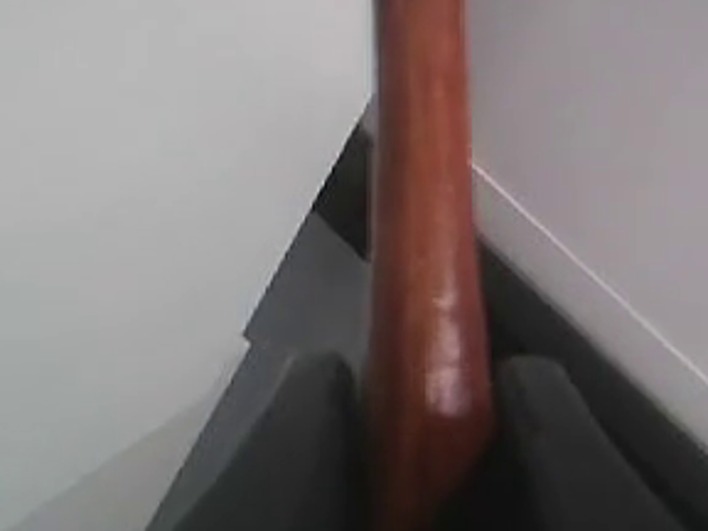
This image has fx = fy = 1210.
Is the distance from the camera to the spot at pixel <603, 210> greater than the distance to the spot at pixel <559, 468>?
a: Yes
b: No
a
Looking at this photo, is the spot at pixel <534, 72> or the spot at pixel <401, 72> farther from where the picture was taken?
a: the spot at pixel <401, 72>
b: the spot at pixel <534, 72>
b
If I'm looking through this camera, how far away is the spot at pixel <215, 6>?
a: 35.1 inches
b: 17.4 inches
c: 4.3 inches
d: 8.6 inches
b
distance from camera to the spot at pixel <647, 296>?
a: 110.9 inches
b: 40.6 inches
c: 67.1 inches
b
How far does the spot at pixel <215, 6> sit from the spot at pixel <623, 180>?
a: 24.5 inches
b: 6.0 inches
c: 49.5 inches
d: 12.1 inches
a
